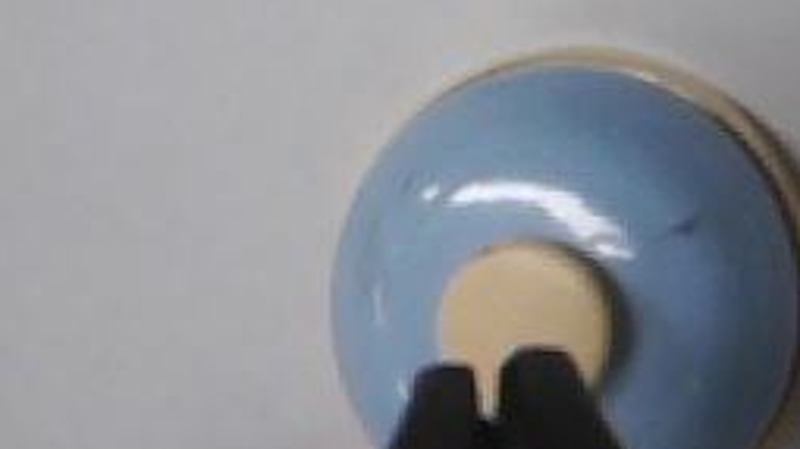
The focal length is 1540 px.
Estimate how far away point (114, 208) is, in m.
0.229
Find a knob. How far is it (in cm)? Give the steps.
Pixel: (525, 306)
Opposite edges: (440, 342), (610, 298)
Span in pixels = √((610 − 440)² + (342 − 298)²) = 176 px
True span ≈ 2.0 cm
Depth = focal length × true span / span in pixels = 1540 × 2.0 / 176 = 17.5 cm
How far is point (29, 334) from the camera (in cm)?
23.1
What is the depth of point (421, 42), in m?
0.221
